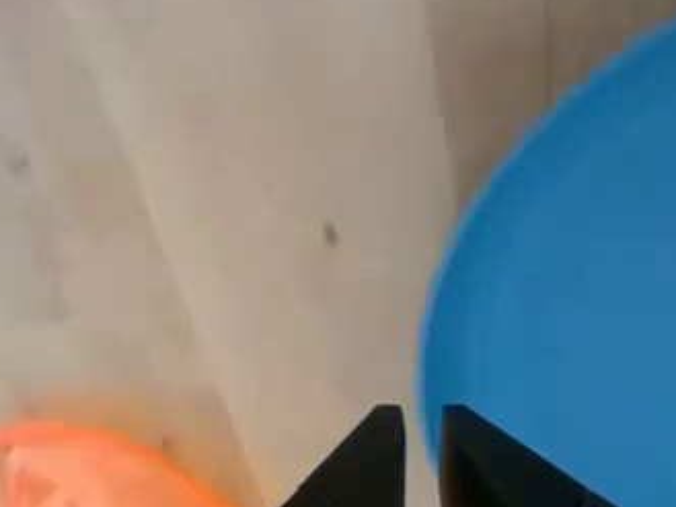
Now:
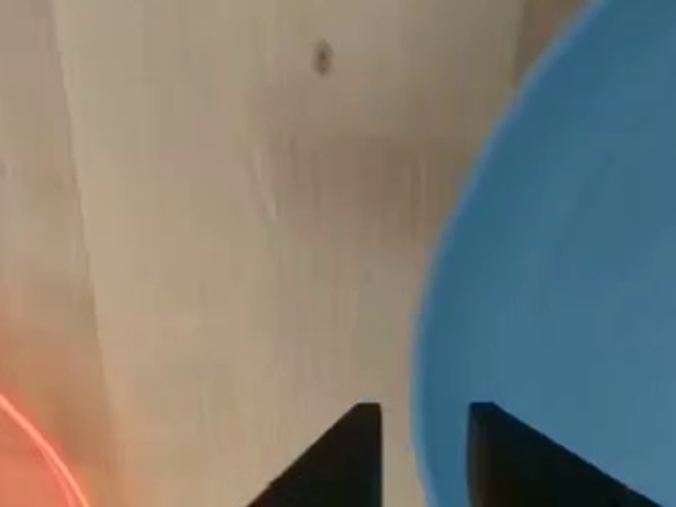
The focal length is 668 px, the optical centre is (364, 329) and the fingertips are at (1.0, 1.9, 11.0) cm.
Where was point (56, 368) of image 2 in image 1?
[212, 451]
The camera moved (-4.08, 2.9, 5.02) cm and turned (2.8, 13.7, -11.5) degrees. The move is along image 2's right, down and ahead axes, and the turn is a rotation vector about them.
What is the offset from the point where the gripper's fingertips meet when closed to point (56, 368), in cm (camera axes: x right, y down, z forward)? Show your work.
Match in image 1: (212, 451)
Lens distortion: small
With the camera's turn undone = (212, 451) rotated by (-2.8, -13.7, 11.5) degrees = (1, 445)
Parallax in y = 445 - 368 = 77 px
Pixels from centre = 445 - 329 = 116 px
Depth = (focal length * move down - pixels from centre * move ahead) / parallax = (668 * 2.9 - 116 * 5.02) / 77 = (1937.2 - 582.32) / 77 = 1354.88 / 77 = 17.6 cm
Right of the camera = (x - centre x) * depth / focal length = (56 - 364) * 17.6 / 668 = -8.1 cm
Down from the camera = (y - centre y) * depth / focal length = (368 - 329) * 17.6 / 668 = 1.0 cm
From the fingertips = (right, down, depth) - fingertips = (-8.1, 1.0, 17.6) - (1.0, 1.9, 11.0) = (-9.1, -0.9, 6.6) cm
Would closing now pinch that exact spot? no
